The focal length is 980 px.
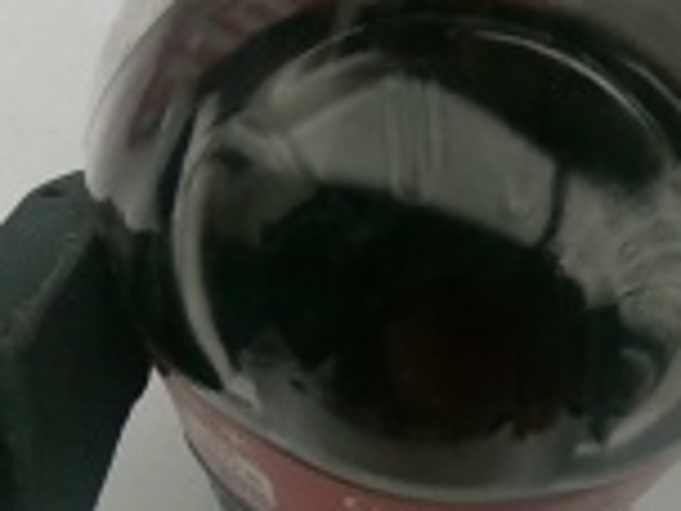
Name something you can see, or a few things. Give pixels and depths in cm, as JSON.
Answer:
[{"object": "bottle", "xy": [454, 307], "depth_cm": 7.2}]

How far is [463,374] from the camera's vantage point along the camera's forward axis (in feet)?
0.240

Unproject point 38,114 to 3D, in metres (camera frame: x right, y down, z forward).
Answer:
(-0.065, -0.031, 0.209)

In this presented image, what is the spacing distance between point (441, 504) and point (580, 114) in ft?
0.106

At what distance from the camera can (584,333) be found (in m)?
0.072

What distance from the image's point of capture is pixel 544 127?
0.068 meters

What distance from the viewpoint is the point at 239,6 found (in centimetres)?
7.2

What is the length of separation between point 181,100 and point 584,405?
0.126 ft

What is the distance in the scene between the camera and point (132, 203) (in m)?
0.080

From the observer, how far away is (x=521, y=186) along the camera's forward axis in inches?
2.71

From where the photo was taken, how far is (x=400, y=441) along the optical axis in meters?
0.076

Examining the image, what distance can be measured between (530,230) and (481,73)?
0.039ft

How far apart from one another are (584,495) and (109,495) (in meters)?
0.112

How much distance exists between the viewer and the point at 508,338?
7.2cm

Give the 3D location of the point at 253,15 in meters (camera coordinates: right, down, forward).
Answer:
(-0.006, -0.018, 0.071)
